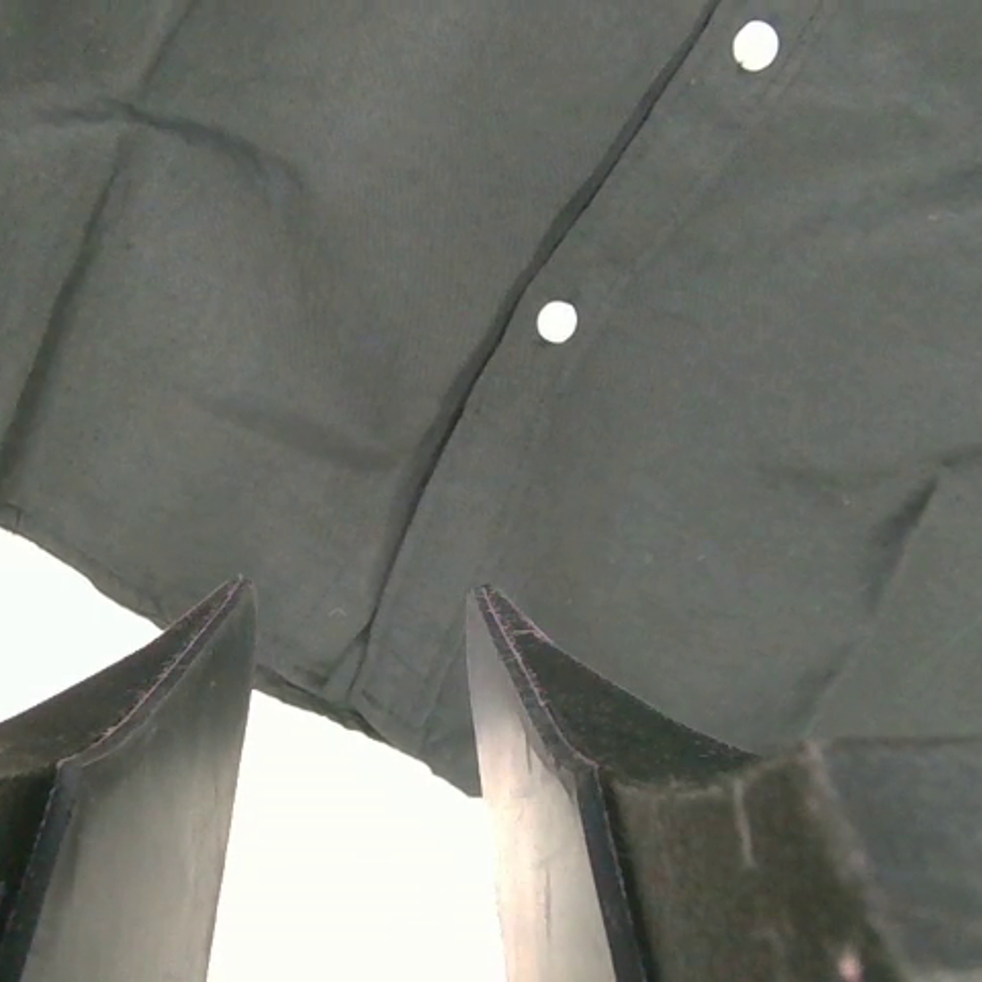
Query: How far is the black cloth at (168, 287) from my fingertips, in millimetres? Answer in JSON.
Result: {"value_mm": 123}
